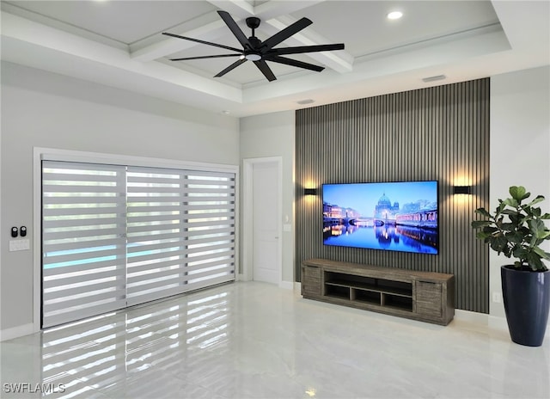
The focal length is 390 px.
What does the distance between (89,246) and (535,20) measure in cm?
494

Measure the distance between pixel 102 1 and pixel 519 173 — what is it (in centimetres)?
438

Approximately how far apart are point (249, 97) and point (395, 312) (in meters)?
3.47

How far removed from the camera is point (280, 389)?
2.93 m

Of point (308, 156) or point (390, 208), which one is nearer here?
point (390, 208)

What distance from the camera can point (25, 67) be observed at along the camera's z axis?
4.06 m

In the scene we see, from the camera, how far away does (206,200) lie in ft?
20.0

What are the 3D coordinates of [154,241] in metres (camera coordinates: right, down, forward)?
(-1.67, 0.58, 5.36)

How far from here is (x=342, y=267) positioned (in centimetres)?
515

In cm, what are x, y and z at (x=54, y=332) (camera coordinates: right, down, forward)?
(-238, 143, 417)

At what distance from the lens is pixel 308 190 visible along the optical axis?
5.89 meters

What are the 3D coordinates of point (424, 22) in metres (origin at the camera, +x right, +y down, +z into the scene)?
(1.38, -1.63, 3.56)

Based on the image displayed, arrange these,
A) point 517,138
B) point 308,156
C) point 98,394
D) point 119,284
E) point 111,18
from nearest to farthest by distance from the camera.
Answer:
1. point 98,394
2. point 111,18
3. point 517,138
4. point 119,284
5. point 308,156

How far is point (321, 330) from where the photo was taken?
4227 millimetres

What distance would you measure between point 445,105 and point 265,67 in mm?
2509

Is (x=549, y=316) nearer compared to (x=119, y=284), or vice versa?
(x=549, y=316)

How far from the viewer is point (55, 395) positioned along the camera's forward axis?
2861 millimetres

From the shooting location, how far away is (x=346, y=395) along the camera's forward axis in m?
2.86

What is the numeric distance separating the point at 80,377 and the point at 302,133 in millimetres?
4265

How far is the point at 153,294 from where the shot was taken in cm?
535

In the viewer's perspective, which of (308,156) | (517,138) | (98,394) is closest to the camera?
(98,394)

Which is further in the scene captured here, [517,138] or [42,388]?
[517,138]

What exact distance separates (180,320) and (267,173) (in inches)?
113
